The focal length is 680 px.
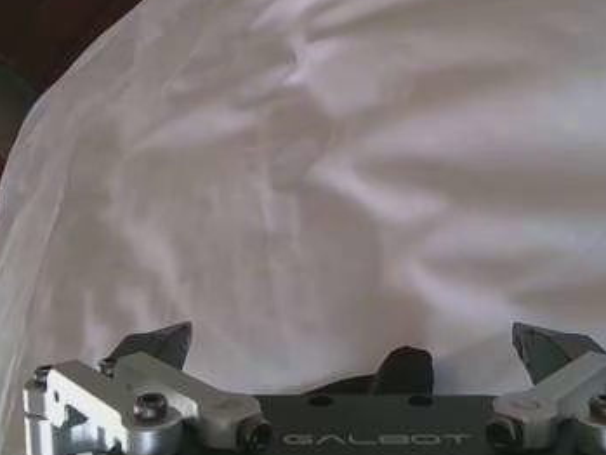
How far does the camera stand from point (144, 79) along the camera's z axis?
900 mm

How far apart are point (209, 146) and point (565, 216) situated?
1.278 feet

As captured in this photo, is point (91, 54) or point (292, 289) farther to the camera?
point (91, 54)

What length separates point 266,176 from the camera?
50.9 cm

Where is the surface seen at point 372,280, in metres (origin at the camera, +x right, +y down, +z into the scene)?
(0.038, 0.029, 0.375)

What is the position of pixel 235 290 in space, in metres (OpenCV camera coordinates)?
(-0.044, 0.042, 0.457)

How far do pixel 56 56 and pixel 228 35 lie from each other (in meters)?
2.333

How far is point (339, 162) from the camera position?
1.473ft

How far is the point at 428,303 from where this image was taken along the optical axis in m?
0.339

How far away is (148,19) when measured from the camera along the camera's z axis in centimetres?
112.2

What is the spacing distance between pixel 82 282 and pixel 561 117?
49.9cm

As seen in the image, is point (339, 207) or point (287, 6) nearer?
point (339, 207)

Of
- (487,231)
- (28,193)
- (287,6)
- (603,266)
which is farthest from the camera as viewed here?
(28,193)

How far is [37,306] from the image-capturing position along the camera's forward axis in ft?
2.306

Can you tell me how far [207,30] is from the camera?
82.5 cm

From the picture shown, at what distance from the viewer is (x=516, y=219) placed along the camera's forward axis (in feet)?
1.048

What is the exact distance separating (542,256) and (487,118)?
0.302ft

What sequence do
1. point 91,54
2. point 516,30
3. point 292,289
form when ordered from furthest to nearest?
point 91,54
point 292,289
point 516,30

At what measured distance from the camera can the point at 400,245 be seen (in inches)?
14.63

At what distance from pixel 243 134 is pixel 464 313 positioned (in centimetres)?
31.7

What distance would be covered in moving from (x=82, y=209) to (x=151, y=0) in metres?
0.550

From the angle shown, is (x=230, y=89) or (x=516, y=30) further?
(x=230, y=89)

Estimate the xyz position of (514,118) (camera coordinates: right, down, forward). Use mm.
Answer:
(109, -56, 344)
